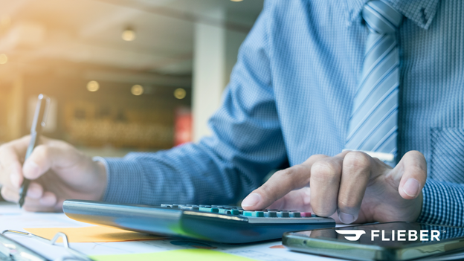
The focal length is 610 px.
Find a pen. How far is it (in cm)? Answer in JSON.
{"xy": [34, 139], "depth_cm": 63.0}
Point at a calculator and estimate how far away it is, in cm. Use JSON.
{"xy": [197, 220], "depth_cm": 35.7}
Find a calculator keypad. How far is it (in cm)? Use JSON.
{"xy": [240, 211], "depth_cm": 40.1}
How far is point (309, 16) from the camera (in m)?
0.75
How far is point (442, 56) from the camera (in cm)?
62.8
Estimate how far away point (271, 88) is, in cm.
79.2
